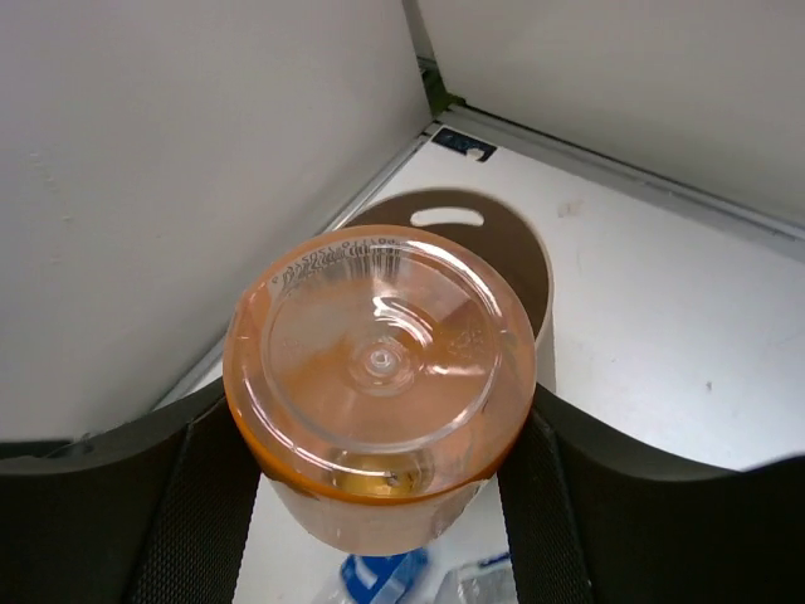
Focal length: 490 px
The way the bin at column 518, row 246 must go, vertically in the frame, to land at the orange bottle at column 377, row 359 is down.
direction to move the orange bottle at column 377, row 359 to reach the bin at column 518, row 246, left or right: right
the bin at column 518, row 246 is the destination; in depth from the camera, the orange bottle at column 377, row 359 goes farther
